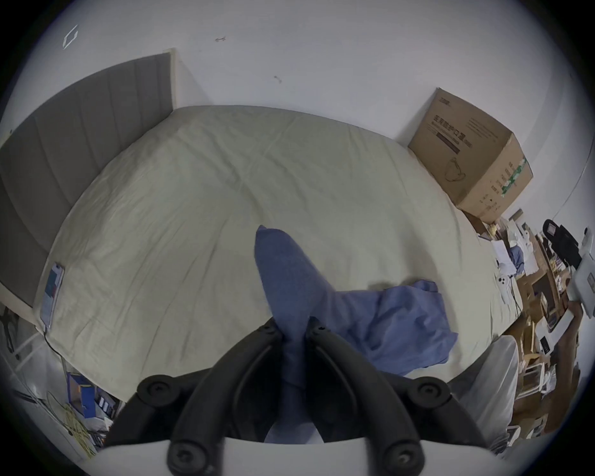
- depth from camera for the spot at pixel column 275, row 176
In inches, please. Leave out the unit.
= 17.3
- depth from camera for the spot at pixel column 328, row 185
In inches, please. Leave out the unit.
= 18.1
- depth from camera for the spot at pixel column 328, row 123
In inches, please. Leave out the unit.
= 31.9
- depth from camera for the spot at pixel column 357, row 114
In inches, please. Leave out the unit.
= 34.9
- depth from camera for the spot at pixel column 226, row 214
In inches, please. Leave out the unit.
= 13.4
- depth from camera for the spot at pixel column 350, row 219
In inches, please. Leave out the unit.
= 15.8
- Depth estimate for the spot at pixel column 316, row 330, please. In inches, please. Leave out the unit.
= 3.4
